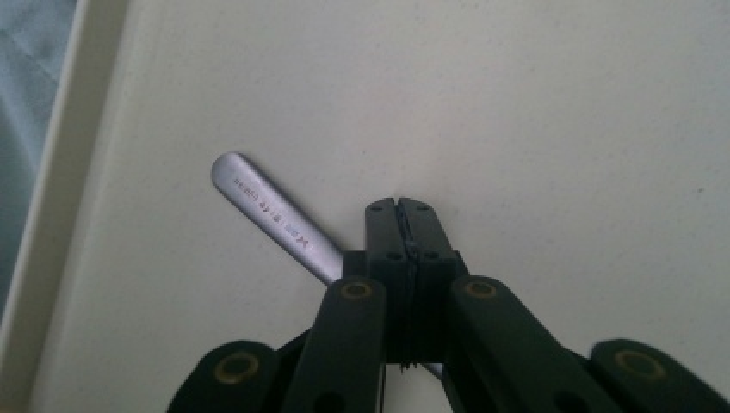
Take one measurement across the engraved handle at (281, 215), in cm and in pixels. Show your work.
Real span ≈ 1.2 cm
Endpoints: (266, 231), (294, 203)
Apparent span = √((294 − 266)² + (231 − 203)²) = 40 px
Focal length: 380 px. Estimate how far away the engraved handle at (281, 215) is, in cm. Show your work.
Depth = focal length × real span ÷ apparent span = 380 × 1.2 ÷ 40 = 11.4 cm
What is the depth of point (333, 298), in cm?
6.8
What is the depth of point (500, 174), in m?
0.110
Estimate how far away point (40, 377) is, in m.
0.123
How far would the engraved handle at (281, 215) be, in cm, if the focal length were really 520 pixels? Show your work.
Depth = focal length × real span ÷ apparent span = 520 × 1.2 ÷ 40 = 15.6 cm
